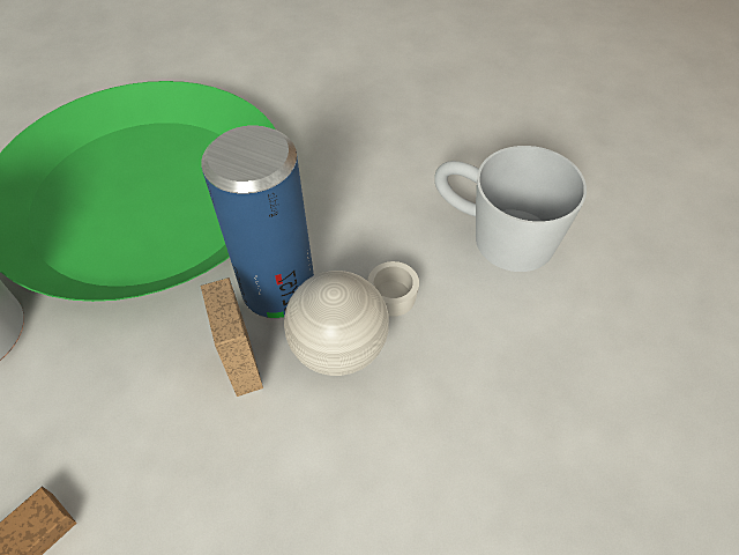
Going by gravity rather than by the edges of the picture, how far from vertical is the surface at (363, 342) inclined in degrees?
27
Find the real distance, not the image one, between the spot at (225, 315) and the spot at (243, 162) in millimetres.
88
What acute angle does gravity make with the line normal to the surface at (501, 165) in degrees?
85
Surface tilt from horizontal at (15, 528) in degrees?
0
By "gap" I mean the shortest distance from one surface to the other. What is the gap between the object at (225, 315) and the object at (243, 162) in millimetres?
14
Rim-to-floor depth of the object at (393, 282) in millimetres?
16
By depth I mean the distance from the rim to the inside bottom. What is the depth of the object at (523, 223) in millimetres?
59
